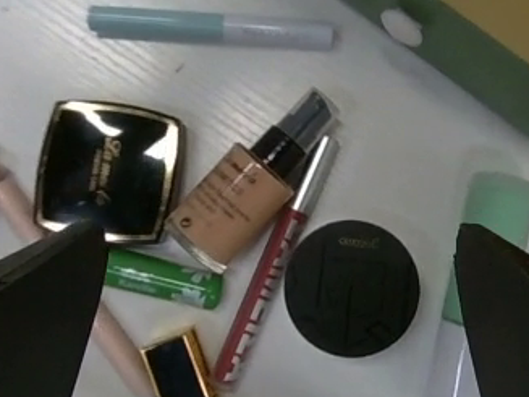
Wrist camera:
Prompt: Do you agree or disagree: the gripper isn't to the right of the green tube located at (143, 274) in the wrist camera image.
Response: disagree

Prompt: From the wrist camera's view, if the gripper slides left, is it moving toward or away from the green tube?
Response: toward

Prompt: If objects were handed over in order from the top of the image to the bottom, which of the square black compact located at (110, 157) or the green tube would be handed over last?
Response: the green tube

